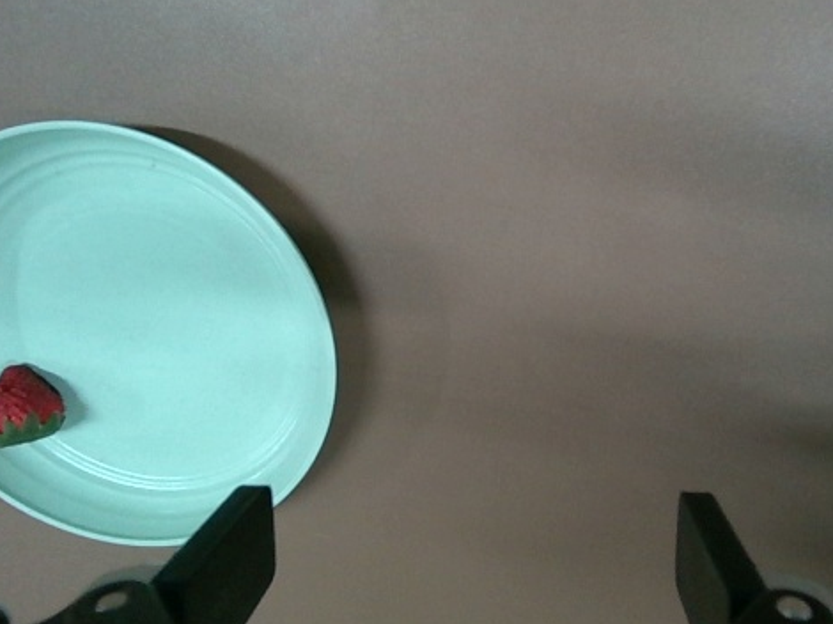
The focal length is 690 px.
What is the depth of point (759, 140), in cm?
28.3
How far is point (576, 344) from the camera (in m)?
0.31
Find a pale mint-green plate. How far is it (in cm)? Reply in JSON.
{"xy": [114, 263], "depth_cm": 30.5}
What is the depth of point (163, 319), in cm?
31.2
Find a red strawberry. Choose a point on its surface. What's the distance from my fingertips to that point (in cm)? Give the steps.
Where the fingertips would meet: pixel (476, 529), depth: about 16.4 cm
Red strawberry: pixel (23, 408), depth: about 30.8 cm
Ahead = object depth - fingertip depth = 30.8 - 16.4 = 14.4 cm
Right of the fingertips: about -21.4 cm
Down from the fingertips: about 0.1 cm
Distance = sqrt(ahead^2 + right^2 + down^2) = sqrt(14.4^2 + (-21.4)^2 + 0.1^2) = 25.8 cm
